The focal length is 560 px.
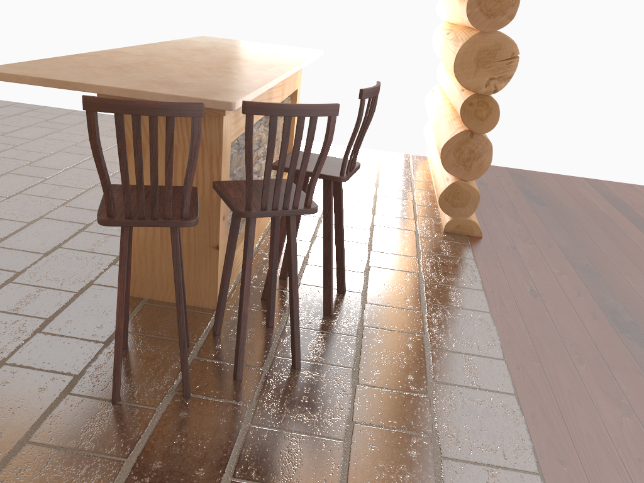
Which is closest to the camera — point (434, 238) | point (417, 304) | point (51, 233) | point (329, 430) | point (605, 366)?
point (329, 430)

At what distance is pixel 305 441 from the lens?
2343mm

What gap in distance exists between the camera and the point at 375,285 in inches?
146

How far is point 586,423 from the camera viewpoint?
2637 millimetres

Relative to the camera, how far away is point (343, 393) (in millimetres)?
2654

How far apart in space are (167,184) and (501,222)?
3752mm

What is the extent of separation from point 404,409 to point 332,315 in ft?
2.78

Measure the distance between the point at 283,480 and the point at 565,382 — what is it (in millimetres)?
1636

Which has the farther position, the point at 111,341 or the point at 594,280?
the point at 594,280

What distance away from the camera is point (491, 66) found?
4.12 metres

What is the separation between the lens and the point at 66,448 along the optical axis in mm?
2174

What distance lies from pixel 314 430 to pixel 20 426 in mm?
1195

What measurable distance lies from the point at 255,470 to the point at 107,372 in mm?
913

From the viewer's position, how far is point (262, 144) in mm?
4022

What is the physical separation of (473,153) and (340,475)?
3.02 metres

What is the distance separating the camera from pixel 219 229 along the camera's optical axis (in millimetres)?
3027

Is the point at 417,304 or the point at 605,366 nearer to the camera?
the point at 605,366

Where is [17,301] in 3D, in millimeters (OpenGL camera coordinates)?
(-1683, -332, -3086)

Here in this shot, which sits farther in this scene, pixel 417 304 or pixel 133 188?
pixel 417 304

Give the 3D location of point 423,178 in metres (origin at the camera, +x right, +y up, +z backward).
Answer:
(1.13, 0.70, -6.21)

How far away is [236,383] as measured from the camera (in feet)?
8.65

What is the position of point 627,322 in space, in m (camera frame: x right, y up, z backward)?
(1.98, -0.52, -3.61)

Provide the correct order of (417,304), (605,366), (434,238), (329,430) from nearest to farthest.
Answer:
(329,430)
(605,366)
(417,304)
(434,238)
